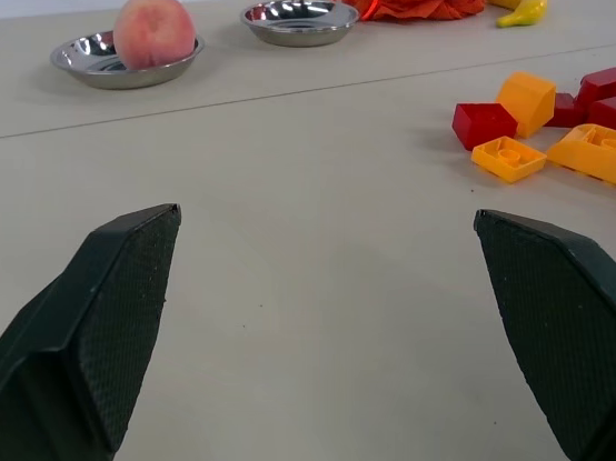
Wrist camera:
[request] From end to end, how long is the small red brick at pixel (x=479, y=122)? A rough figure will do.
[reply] 0.04m
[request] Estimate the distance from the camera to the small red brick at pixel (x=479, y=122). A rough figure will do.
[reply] 0.29m
